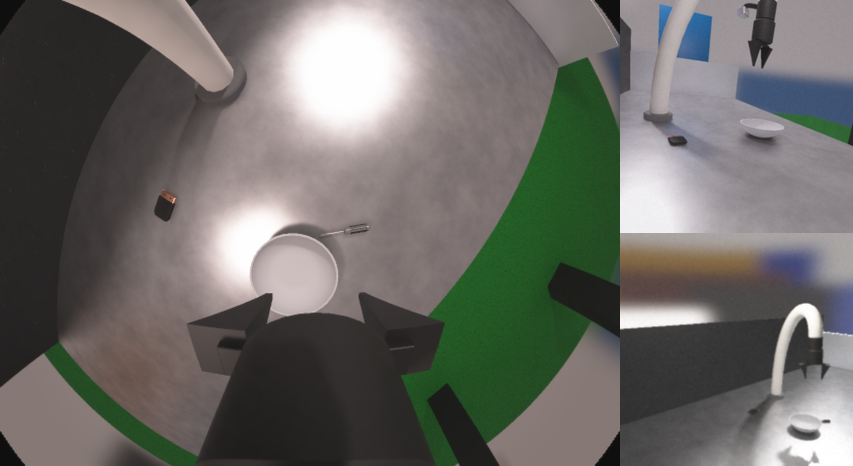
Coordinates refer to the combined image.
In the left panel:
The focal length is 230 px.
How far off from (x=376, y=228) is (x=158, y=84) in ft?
1.588

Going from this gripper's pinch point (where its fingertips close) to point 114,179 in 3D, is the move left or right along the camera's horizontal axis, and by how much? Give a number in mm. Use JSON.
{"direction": "left", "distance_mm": 401}

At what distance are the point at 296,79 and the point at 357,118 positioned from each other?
0.116m

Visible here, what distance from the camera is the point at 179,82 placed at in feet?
0.998

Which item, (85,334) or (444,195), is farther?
(85,334)

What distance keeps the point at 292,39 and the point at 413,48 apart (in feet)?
0.718

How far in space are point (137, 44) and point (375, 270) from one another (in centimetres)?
63.5

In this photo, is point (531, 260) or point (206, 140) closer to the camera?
point (206, 140)

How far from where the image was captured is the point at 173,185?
33.9 cm

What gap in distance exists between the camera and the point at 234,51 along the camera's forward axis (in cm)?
29.7

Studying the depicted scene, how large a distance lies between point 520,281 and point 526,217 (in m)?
0.479

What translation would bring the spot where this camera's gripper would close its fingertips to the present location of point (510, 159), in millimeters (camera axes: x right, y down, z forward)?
(414, -197, 169)

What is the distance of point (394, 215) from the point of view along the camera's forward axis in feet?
1.146

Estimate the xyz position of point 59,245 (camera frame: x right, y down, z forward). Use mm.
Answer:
(-676, 33, 347)

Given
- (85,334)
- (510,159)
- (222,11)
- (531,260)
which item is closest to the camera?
(222,11)

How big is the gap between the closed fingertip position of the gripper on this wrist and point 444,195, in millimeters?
312

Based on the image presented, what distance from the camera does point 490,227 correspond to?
13.89 inches

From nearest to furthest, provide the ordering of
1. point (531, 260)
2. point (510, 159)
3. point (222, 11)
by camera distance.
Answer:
point (222, 11) < point (510, 159) < point (531, 260)

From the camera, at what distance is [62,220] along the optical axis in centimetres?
33.0

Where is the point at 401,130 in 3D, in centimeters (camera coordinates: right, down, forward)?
(14.8, -16.5, 32.5)

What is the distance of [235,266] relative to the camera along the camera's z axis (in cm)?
36.4

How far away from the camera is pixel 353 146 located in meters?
0.330

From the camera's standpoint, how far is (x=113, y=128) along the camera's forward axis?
0.314 metres

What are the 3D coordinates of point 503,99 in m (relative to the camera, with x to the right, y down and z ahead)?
(0.417, -0.286, 0.303)

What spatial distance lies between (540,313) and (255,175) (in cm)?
254.8

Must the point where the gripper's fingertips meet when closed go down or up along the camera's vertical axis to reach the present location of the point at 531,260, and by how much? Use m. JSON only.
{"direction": "down", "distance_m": 0.159}
